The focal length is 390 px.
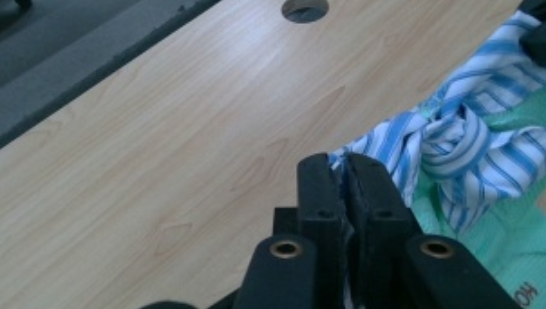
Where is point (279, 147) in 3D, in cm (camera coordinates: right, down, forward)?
(0.6, -0.6, 31.1)

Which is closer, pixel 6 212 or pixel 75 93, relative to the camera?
pixel 6 212

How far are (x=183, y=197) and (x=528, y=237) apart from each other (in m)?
0.235

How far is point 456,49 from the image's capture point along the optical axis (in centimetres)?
34.5

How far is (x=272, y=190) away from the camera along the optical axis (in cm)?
29.1

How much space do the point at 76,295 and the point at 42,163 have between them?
126 millimetres

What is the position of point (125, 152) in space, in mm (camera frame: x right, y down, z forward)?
(-121, -1, 331)

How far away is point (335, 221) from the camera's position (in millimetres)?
76

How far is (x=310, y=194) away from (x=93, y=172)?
11.13 inches

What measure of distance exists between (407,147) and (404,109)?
0.231 meters

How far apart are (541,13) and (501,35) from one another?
0.019 m

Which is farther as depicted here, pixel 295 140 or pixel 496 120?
pixel 295 140

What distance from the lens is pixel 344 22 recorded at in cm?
38.5

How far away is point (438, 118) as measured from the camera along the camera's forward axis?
12.3 cm

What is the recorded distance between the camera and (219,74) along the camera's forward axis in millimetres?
368

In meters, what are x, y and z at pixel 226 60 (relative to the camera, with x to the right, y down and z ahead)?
(-0.043, -0.089, 0.376)

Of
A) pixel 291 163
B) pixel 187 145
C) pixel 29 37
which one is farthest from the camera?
pixel 29 37

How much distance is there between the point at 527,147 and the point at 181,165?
24.5 cm

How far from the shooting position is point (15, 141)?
0.354m

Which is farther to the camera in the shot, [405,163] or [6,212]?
[6,212]

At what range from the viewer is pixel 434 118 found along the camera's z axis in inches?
4.84

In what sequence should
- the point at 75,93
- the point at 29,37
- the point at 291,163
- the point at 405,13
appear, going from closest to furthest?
the point at 291,163, the point at 405,13, the point at 75,93, the point at 29,37

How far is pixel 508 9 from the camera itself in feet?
1.190
